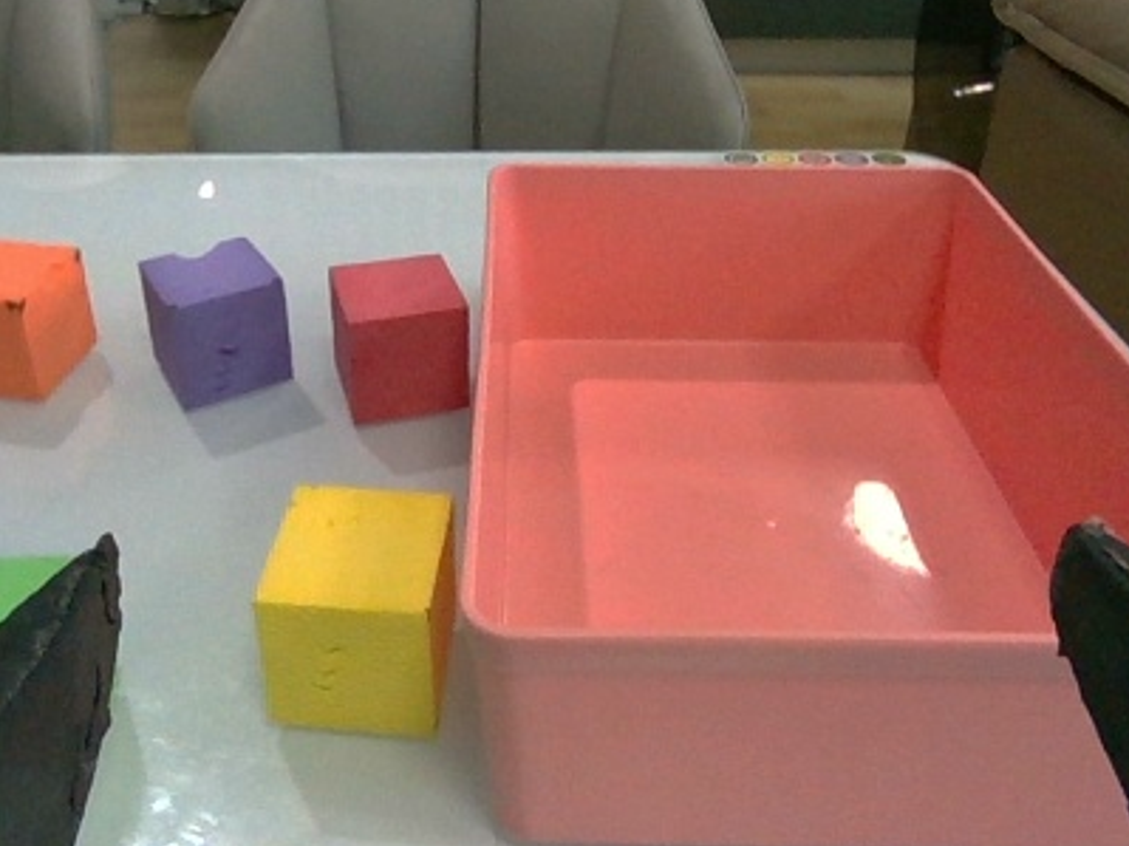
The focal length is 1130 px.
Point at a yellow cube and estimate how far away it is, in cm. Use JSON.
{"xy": [357, 612], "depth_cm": 37.1}
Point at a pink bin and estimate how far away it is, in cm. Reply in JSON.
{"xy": [788, 762], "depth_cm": 33.3}
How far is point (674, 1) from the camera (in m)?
0.96
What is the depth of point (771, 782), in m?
0.34
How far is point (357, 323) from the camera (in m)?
0.54
